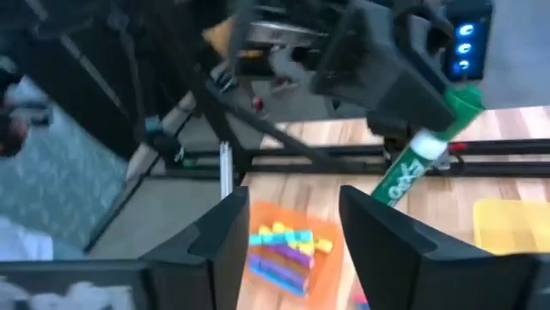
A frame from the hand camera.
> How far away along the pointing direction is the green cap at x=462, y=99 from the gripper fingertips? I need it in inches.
1.8 inches.
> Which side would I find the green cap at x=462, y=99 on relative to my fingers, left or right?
Right.
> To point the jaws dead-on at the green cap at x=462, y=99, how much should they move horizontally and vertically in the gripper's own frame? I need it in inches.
Right: 3.4 inches and up: 1.2 inches.
